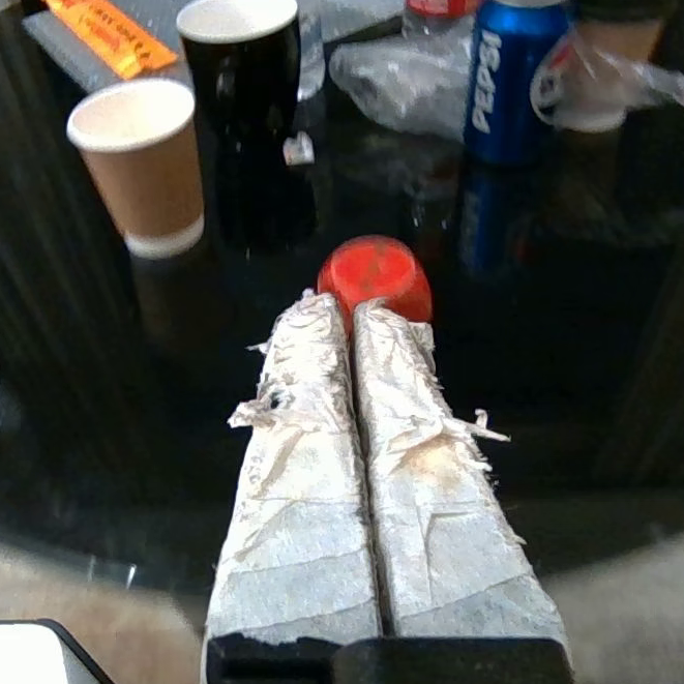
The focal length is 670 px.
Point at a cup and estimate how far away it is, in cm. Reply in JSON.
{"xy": [131, 123], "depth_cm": 42.1}
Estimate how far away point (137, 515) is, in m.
0.342
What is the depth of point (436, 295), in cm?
42.6
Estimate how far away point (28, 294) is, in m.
0.463
